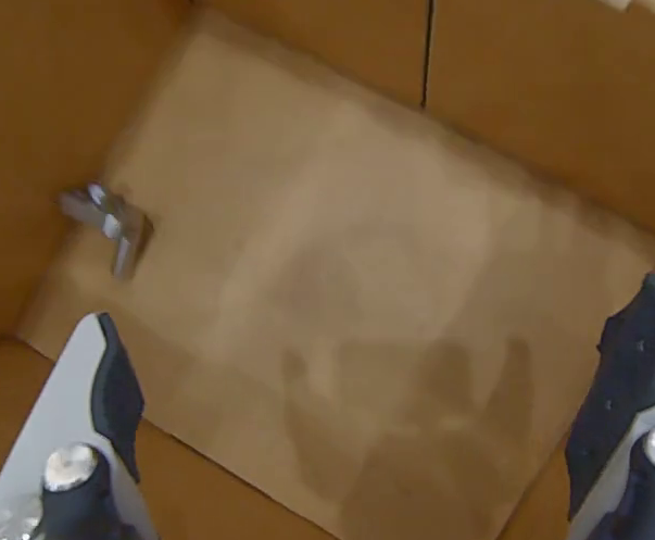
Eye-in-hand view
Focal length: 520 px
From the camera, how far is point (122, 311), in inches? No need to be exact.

approximately 12 inches

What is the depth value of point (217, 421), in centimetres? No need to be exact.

approximately 29 centimetres

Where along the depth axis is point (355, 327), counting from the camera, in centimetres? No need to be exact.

approximately 28 centimetres

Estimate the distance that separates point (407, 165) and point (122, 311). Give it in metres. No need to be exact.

approximately 0.18 metres

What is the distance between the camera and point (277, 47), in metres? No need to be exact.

approximately 0.29 metres

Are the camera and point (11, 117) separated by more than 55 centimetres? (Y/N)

N

